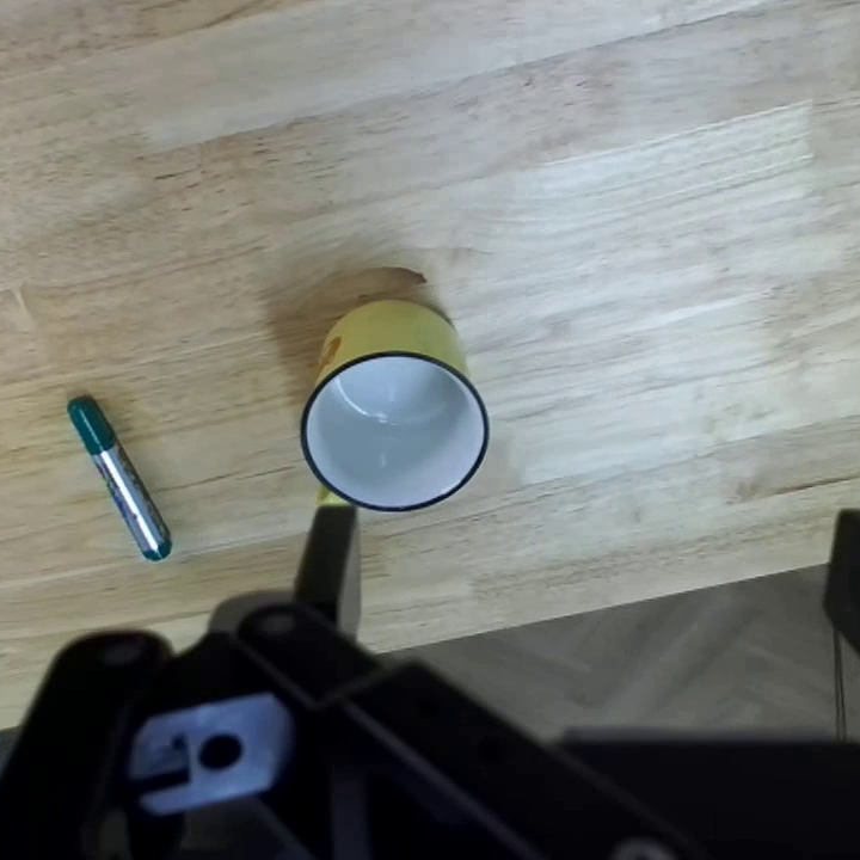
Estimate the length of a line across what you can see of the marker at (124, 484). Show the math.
Actual size ≈ 11.8 cm
Endpoints: (77, 396), (163, 558)
Apparent size = √((163 − 77)² + (558 − 396)²) = 183 px
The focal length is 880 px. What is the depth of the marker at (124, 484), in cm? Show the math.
Depth = focal length × actual size ÷ apparent size = 880 × 11.8 ÷ 183 = 56.7 cm
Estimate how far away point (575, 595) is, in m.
0.628
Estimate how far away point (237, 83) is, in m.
0.440
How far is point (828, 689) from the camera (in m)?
1.683
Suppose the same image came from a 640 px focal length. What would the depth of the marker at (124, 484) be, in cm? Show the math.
Depth = focal length × actual size ÷ apparent size = 640 × 11.8 ÷ 183 = 41.3 cm
